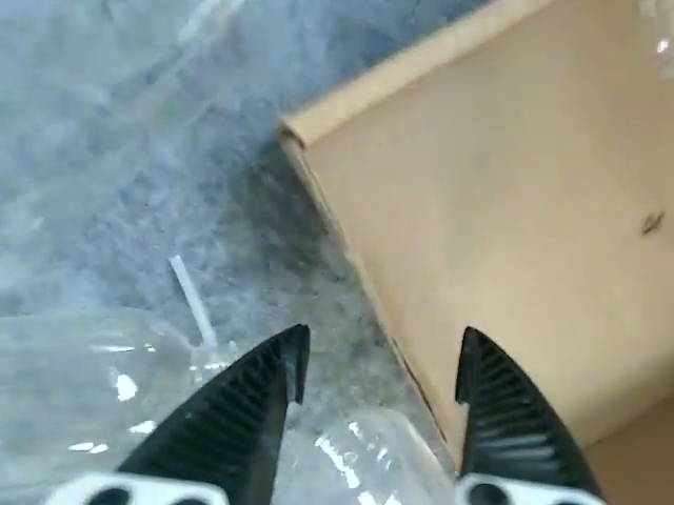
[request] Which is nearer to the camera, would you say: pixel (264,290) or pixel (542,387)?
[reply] Pixel (264,290)
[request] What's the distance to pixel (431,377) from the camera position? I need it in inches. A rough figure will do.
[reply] About 6 inches
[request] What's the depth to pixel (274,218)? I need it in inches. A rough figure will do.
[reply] About 5 inches
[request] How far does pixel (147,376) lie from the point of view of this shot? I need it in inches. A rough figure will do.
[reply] About 5 inches
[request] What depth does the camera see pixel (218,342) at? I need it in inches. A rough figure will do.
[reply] About 5 inches
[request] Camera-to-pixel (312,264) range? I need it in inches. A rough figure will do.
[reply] About 5 inches
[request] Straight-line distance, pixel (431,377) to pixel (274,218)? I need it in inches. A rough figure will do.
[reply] About 3 inches
